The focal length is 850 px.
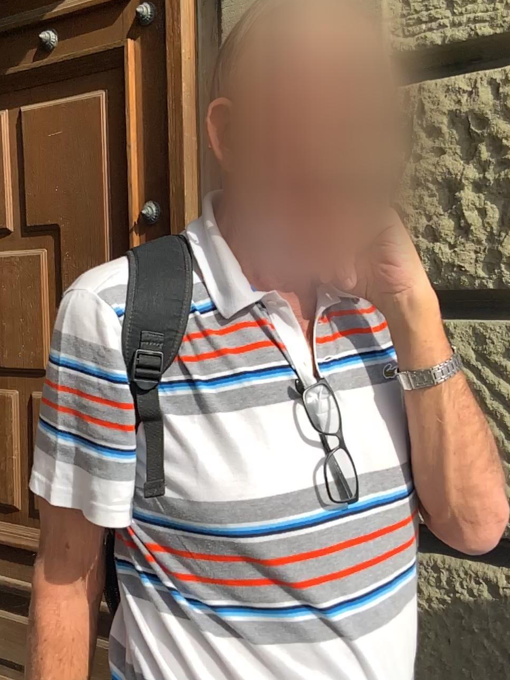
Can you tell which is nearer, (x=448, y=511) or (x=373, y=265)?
(x=373, y=265)

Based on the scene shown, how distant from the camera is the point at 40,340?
2.52 metres

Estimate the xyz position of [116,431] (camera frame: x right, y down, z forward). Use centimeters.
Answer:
(-14, 9, 85)

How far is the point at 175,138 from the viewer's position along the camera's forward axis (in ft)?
6.89

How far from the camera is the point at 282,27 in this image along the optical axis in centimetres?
82

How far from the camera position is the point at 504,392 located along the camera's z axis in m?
1.72

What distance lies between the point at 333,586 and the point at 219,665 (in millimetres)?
139

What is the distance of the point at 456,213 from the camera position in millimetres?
1769

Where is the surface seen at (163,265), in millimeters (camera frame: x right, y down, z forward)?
(-98, -80, 898)

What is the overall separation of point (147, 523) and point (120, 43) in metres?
1.75

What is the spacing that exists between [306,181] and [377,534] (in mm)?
379

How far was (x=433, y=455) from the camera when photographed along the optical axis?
3.02ft

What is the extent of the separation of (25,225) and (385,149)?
1208 mm

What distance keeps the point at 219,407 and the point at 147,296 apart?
0.47 feet

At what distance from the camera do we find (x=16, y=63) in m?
2.51

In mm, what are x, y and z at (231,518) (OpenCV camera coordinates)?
(-24, 177, 841)

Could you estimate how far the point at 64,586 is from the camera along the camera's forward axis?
1.00 m

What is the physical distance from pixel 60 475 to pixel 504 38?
1.30 m

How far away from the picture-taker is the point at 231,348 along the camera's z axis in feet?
2.94
